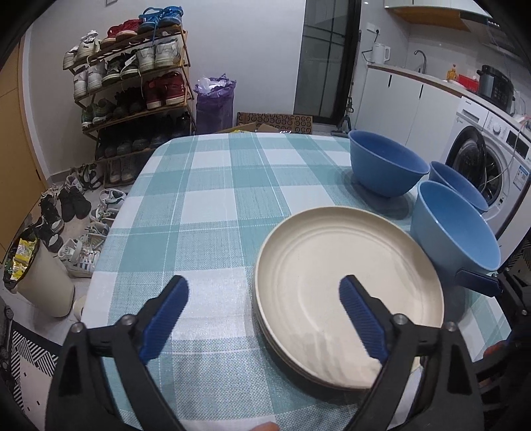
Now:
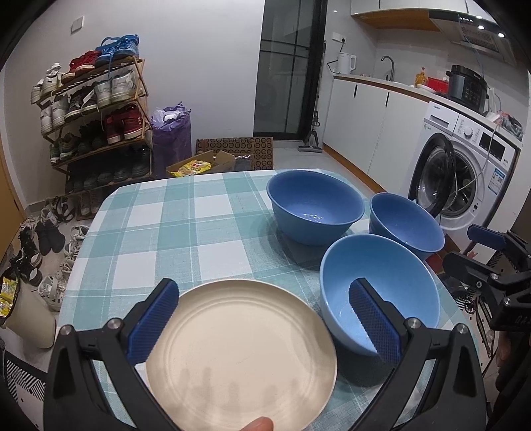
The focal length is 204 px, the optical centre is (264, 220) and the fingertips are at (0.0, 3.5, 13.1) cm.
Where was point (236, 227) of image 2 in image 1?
[312, 174]
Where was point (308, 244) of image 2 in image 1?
[382, 194]
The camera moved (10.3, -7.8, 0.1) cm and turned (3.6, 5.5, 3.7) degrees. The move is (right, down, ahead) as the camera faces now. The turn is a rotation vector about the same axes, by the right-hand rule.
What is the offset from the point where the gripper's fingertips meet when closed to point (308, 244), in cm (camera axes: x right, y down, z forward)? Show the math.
Match in image 1: (382, 194)
Lens distortion: too large to triangulate
Estimated depth: about 32.3 cm
Right of the camera: about 7.2 cm
Down from the camera: about 3.9 cm
From the fingertips = (right, down, depth) - fingertips = (7.2, 3.9, 32.3) - (0.0, 3.5, 13.1) = (7.2, 0.4, 19.2) cm
Would closing now pinch that exact spot? no
